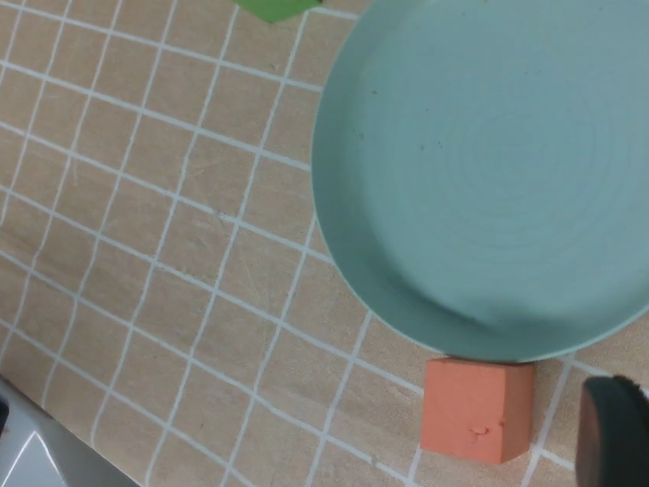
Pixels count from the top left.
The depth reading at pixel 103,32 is 46.6 cm.
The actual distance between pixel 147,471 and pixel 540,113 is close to 28.3 cm.
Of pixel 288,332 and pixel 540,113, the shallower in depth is pixel 540,113.
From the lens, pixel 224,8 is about 41.0 cm away.
